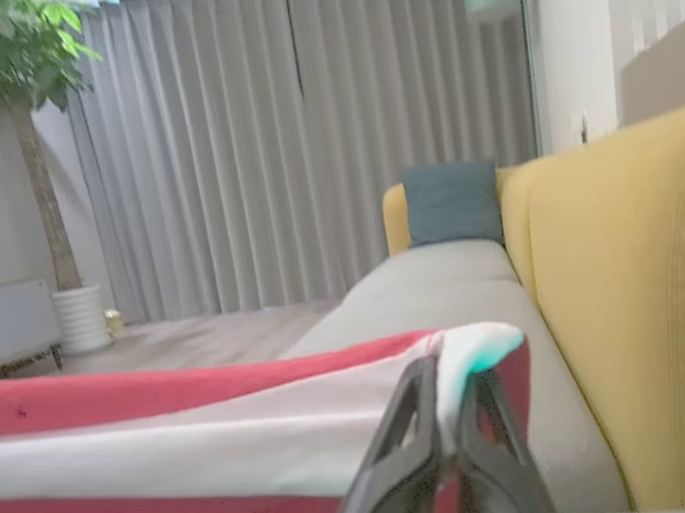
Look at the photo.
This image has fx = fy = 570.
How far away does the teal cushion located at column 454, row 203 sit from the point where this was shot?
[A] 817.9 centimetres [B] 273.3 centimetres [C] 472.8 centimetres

B

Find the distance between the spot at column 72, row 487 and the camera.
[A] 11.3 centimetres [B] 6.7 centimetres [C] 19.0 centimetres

A

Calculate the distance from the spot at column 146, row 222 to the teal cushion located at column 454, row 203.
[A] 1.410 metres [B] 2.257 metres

B

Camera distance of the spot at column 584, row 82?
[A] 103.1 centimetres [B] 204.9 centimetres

B

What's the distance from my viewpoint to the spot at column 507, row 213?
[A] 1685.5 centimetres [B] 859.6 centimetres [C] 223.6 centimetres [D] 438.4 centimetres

C

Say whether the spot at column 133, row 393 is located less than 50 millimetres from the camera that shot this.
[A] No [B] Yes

A

